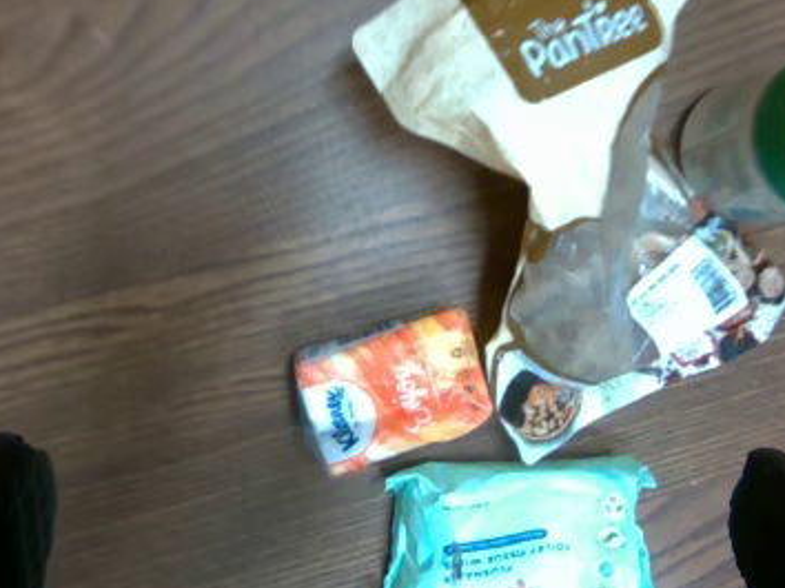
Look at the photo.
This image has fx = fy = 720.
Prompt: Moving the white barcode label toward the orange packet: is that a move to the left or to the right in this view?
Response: left

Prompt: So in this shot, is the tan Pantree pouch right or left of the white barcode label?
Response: left

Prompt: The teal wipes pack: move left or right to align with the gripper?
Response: left

